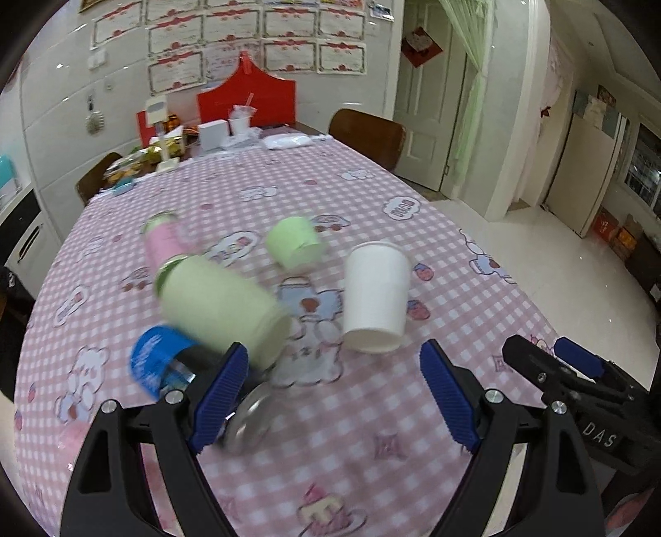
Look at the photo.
Taking depth into account, the blue lid @ (154, 357) and the pink cup @ (163, 244) are 5.8 in apart.
Measured from the camera, the wooden chair @ (367, 134) is 30.8 in away.
Relative to the camera, the red board @ (247, 103) sits at a depth of 28.4 in.
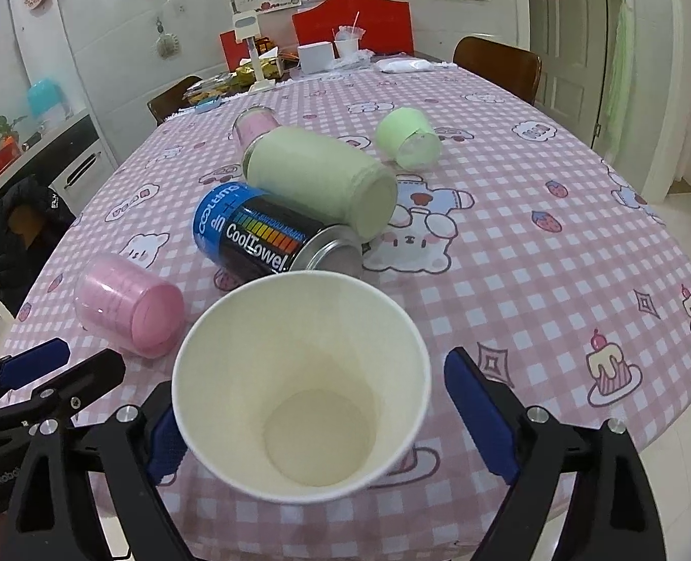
Taking depth into account, the small green cup @ (408, 137) and the white paper cup @ (302, 388) are 9.4 in apart.
Measured from the camera, the small green cup @ (408, 137) is 10.6 in away.
Relative to the camera, the spot at (479, 259) sits at a depth of 8.5 in.
